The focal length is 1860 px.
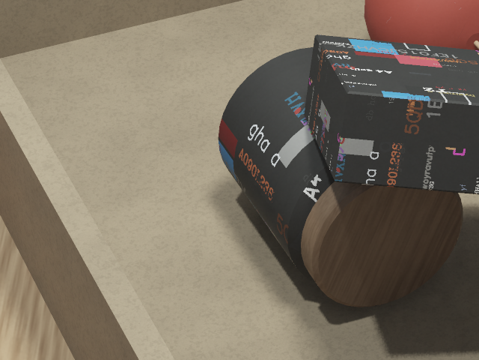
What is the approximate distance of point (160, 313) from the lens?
79.9cm

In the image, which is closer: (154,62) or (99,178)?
(99,178)

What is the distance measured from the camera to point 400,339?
0.783m

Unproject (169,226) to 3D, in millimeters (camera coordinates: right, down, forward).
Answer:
(-32, 21, 847)

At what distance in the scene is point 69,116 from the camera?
918 mm

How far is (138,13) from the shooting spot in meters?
0.980

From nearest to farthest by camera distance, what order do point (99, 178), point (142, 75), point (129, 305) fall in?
point (129, 305) < point (99, 178) < point (142, 75)

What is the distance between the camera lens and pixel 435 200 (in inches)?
30.36

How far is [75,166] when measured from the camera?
88.5cm

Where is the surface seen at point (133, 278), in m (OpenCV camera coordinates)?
(-0.047, 0.043, 0.818)

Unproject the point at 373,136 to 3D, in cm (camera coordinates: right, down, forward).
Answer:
(5.0, -1.6, 69.8)

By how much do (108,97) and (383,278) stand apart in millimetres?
210

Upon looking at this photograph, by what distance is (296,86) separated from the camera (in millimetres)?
802

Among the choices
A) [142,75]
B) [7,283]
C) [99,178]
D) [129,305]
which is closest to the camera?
[129,305]

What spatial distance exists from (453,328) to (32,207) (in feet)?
0.608

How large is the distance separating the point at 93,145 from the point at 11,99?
100 millimetres

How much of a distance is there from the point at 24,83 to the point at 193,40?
0.304ft

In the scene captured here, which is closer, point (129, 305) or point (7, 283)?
point (129, 305)

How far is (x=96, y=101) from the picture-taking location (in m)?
0.928

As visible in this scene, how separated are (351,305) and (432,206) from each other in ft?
0.182

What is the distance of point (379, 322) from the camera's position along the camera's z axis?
0.792 metres

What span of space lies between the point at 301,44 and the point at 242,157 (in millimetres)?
169
